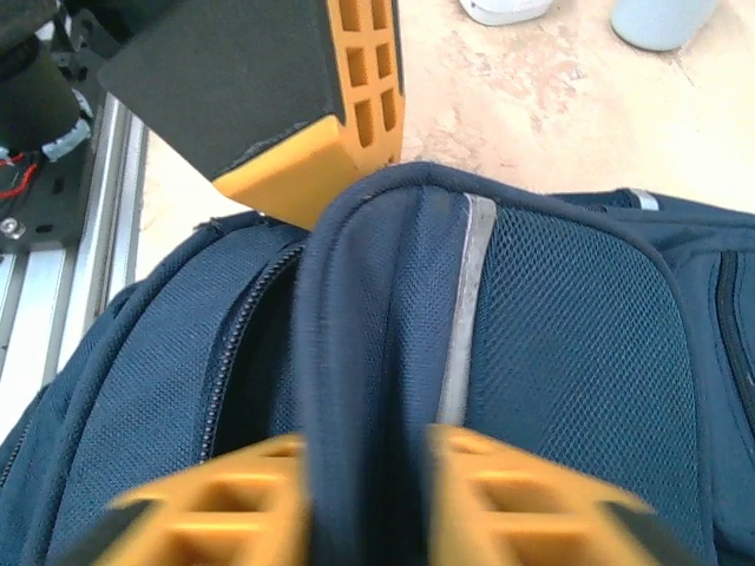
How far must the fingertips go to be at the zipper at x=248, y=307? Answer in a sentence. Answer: It's 1.7 inches.
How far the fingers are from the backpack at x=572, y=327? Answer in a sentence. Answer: I'd put it at 2.1 inches.
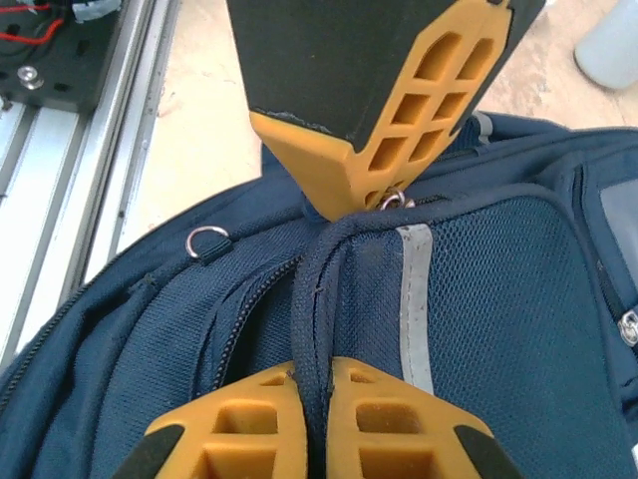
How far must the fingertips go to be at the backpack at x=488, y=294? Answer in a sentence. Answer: It's 2.2 inches.
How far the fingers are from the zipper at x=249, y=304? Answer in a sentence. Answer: I'd put it at 1.2 inches.
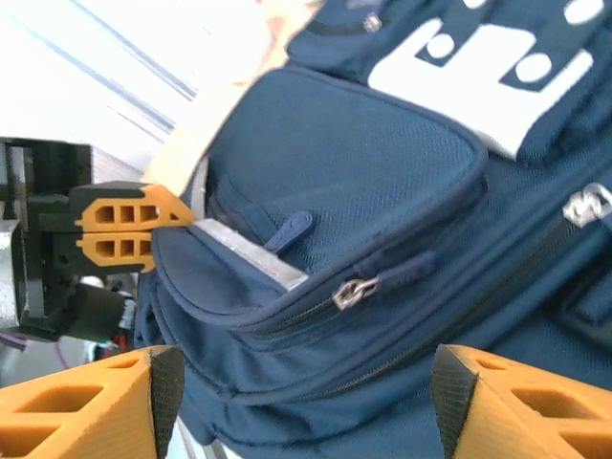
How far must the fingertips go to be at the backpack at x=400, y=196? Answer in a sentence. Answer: It's 4.0 inches.
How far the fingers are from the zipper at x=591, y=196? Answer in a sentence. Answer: I'd put it at 5.0 inches.
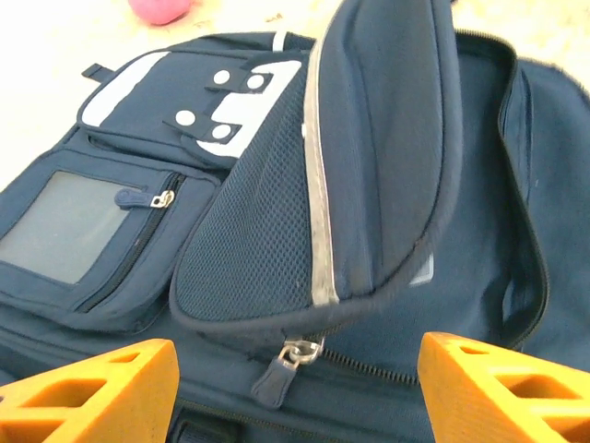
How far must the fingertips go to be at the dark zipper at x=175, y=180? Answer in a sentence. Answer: It's 7.3 inches.
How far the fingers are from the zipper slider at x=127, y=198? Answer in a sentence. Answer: I'd put it at 7.6 inches.
